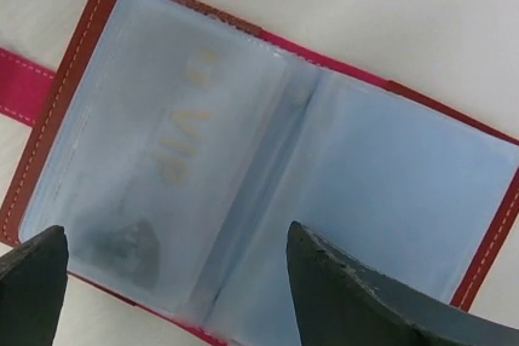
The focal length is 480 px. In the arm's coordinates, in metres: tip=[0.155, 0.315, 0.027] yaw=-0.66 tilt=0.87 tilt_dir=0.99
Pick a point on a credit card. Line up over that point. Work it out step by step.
Credit card: pixel (155, 162)
Where the gripper would land: (180, 233)
Error right in the picture ≈ -0.008 m
Error up in the picture ≈ 0.023 m
Picture right, in the arm's axes = (cos(yaw), sin(yaw)) = (cos(-0.66), sin(-0.66)) = (0.790, -0.613)
Picture up, in the arm's axes = (-sin(yaw), cos(yaw)) = (0.613, 0.790)
Move = error right × picture right + error up × picture up = -0.008 × (0.790, -0.613) + 0.023 × (0.613, 0.790) = (0.008, 0.023) m
Target = tip + move = (0.155, 0.315) + (0.008, 0.023) = (0.163, 0.338) m
Length of the move = √(0.008² + 0.023²) = 0.024 m
Lined up to begin with (within 0.02 m)? 0.024 ≥ 0.02, so no
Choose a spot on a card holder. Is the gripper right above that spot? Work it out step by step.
Card holder: pixel (263, 182)
Where the gripper would land: (180, 233)
Error right in the picture ≈ 0.027 m
Error up in the picture ≈ 0.017 m
Picture right, in the arm's axes = (cos(yaw), sin(yaw)) = (cos(-0.66), sin(-0.66)) = (0.790, -0.613)
Picture up, in the arm's axes = (-sin(yaw), cos(yaw)) = (0.613, 0.790)
Move = error right × picture right + error up × picture up = 0.027 × (0.790, -0.613) + 0.017 × (0.613, 0.790) = (0.032, -0.003) m
Target = tip + move = (0.155, 0.315) + (0.032, -0.003) = (0.187, 0.312) m
Length of the move = √(0.032² + (-0.003)²) = 0.032 m
Lined up (within 0.02 m)? 0.032 ≥ 0.02, so no
